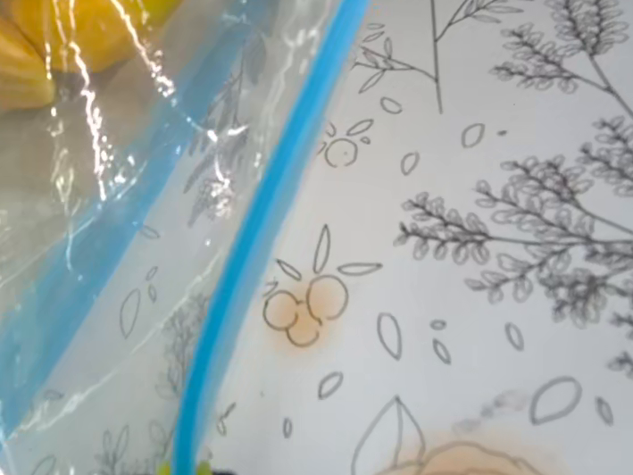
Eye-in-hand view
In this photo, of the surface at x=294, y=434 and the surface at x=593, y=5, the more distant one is the surface at x=593, y=5.
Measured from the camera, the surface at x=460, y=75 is 159 millimeters away.
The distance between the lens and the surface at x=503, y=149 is 146 millimeters.
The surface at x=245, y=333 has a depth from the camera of 131 millimeters.
